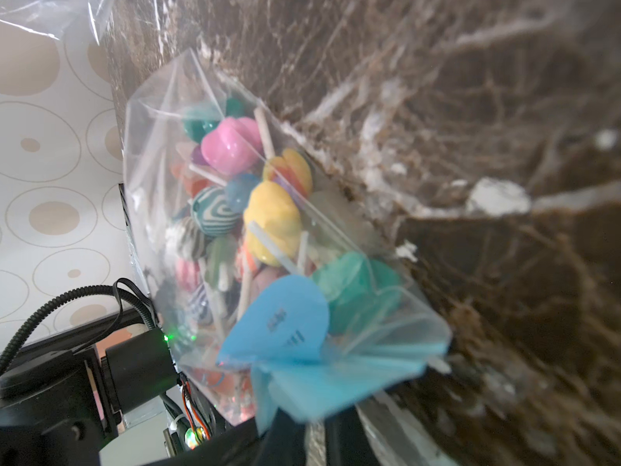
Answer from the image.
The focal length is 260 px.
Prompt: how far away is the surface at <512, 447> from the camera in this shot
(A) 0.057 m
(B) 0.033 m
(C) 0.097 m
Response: A

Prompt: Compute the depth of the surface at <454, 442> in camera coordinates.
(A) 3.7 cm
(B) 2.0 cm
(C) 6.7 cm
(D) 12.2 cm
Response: C

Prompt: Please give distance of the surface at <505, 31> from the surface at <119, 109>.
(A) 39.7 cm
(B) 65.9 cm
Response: A

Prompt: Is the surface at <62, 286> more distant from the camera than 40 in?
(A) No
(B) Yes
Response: A

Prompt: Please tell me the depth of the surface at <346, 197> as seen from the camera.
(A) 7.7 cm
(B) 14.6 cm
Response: A

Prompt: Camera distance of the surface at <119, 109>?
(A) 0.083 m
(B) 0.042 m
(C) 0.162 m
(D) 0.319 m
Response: D

